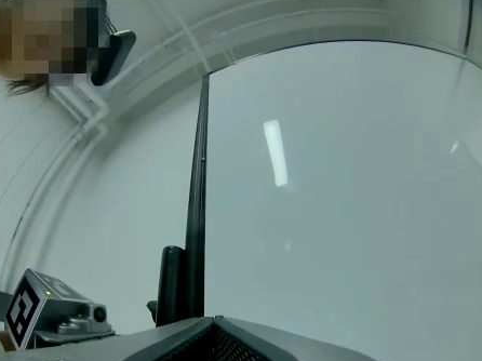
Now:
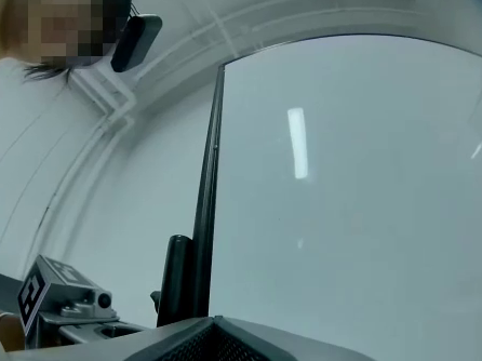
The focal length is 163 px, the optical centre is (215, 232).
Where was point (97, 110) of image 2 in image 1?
[72, 120]
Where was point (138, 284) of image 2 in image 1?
[104, 291]
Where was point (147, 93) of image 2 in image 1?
[120, 101]
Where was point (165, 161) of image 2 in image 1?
[133, 169]
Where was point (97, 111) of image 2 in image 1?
[72, 121]
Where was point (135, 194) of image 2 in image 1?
[105, 202]
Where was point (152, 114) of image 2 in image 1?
[128, 121]
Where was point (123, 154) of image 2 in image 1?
[97, 162]
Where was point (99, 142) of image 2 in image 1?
[73, 151]
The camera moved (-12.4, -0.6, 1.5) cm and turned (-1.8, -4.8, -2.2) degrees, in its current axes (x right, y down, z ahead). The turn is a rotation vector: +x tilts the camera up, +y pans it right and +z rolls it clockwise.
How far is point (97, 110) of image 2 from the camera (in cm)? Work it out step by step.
In image 1: (72, 120)
Lens distortion: too large to triangulate
Depth ~ 117.0 cm
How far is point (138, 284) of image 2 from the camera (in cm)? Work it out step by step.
In image 1: (104, 291)
Lens distortion: too large to triangulate
Depth ~ 70.8 cm
